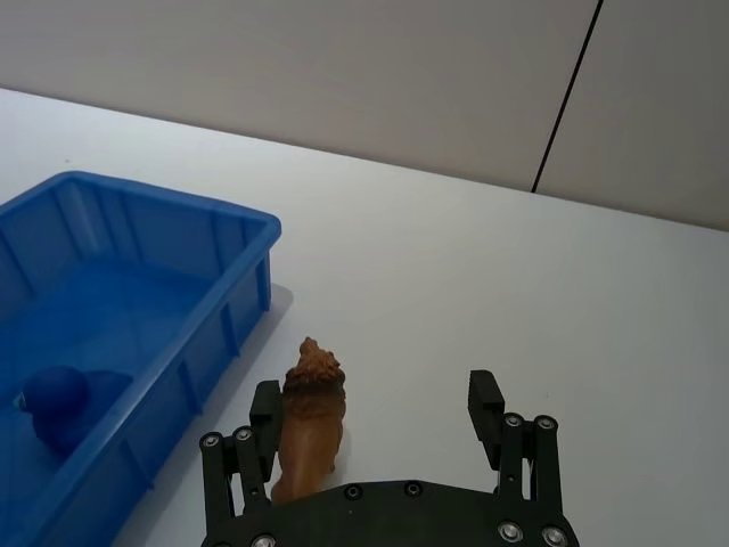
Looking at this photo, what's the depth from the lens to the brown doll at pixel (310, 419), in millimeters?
209 millimeters
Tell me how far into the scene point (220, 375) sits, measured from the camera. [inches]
11.3 inches
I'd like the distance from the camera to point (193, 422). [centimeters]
26.4 centimeters
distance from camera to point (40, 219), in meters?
0.313 meters
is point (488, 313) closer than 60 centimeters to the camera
yes
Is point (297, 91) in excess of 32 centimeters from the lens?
yes
